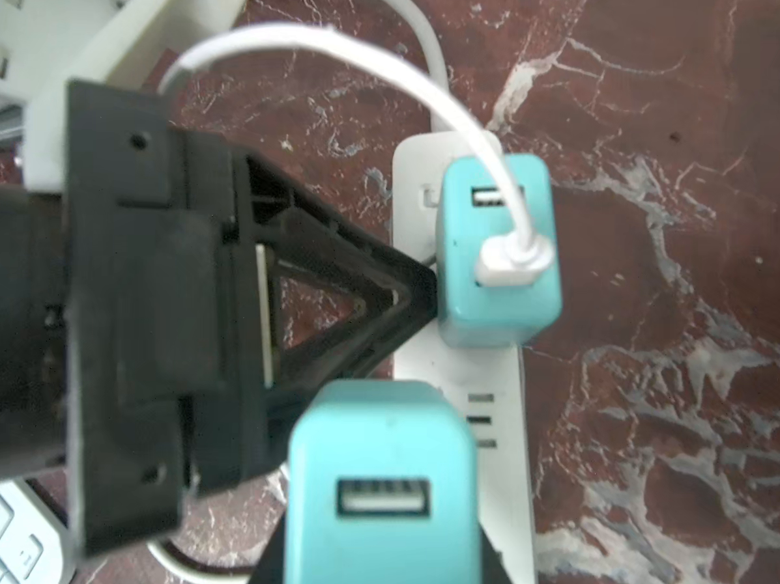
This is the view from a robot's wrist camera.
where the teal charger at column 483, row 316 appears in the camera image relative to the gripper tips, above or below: above
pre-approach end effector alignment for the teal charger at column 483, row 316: right by 2.5 cm, up by 3.3 cm
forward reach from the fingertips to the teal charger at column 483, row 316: 2.4 cm
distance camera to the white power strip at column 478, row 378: 14.0 cm
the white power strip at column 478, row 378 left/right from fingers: right by 3.2 cm
